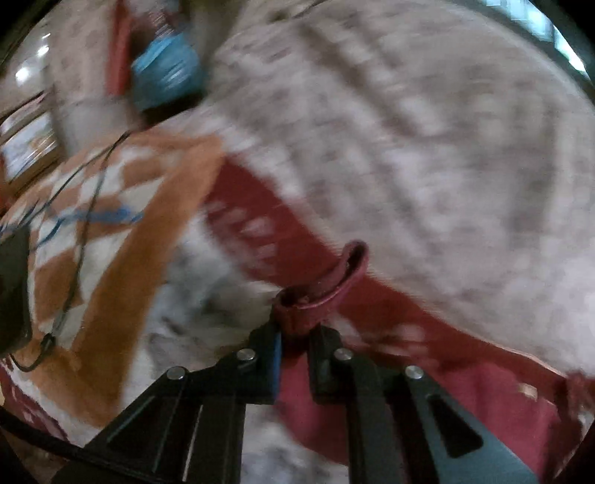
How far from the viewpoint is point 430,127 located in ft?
0.87

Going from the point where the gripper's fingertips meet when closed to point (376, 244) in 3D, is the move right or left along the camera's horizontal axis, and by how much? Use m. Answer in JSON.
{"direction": "right", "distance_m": 0.121}

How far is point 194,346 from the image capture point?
0.20 meters

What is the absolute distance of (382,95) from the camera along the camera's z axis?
0.911 feet

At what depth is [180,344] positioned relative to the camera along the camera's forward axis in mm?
186

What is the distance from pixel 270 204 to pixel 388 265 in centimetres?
19.2

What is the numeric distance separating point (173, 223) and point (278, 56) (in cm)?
37.3

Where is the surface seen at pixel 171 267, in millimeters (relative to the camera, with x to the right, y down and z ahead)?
(-120, 18, 200)

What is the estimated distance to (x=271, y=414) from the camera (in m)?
0.18

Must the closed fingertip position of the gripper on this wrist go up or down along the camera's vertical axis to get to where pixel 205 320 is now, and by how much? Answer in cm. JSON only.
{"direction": "down", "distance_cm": 3.7}

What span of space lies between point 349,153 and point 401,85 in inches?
5.84

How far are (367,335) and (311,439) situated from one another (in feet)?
0.48

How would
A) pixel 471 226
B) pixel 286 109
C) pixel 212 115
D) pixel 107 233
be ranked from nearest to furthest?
pixel 107 233, pixel 471 226, pixel 286 109, pixel 212 115

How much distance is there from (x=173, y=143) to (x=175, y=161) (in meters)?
0.06

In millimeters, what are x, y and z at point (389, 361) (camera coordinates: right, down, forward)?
(108, 128, 222)

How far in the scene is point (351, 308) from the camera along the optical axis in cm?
29.1

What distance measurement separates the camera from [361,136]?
301 millimetres

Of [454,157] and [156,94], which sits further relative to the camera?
[156,94]

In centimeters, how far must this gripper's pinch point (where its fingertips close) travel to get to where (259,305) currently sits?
13.6

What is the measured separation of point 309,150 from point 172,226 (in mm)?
233

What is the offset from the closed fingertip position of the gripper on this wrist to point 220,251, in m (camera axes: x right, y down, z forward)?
(-0.079, -0.033, 0.106)

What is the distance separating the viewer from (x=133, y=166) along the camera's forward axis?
0.791ft

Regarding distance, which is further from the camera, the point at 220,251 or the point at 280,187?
the point at 280,187

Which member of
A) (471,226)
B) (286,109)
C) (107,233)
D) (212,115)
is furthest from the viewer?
(212,115)

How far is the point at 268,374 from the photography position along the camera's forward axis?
0.216 ft

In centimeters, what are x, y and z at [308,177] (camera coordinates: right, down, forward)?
(2.2, -11.1, 34.2)
